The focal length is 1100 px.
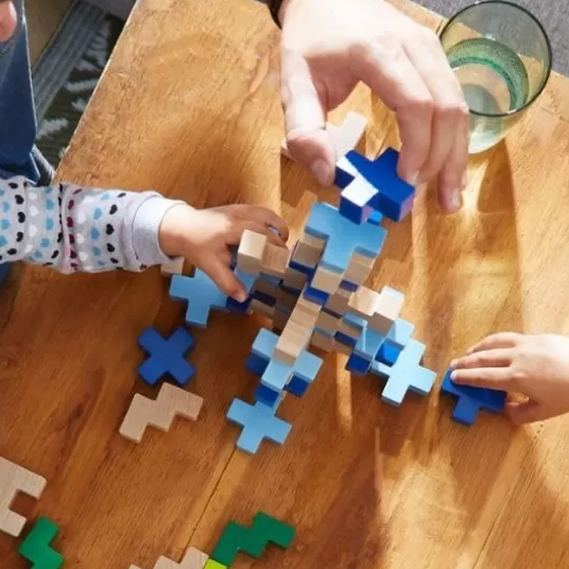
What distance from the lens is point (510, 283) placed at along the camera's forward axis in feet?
3.51

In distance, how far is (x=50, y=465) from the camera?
1041 millimetres

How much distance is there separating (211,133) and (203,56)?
0.25ft

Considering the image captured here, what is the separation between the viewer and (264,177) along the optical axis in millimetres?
1098

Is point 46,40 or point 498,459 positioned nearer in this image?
point 498,459

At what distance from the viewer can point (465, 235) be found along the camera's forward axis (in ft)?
3.54

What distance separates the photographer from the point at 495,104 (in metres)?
1.12

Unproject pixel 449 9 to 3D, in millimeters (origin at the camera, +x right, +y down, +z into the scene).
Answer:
(226, -373, 1519)

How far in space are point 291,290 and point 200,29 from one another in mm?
304

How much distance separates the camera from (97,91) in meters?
1.12

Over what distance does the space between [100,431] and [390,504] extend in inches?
11.1

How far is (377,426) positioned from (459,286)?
0.16 meters

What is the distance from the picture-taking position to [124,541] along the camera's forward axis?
1.03m

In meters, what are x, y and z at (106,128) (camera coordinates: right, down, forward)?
(-0.17, -0.15, 1.11)

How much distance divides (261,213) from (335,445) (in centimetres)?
23

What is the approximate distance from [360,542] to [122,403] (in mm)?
261

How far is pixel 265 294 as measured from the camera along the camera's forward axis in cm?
101

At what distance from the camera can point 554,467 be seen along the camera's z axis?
3.35 feet

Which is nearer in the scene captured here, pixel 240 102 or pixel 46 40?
pixel 240 102

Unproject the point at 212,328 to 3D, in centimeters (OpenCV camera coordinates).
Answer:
(-7, 4, 107)

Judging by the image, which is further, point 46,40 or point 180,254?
point 46,40
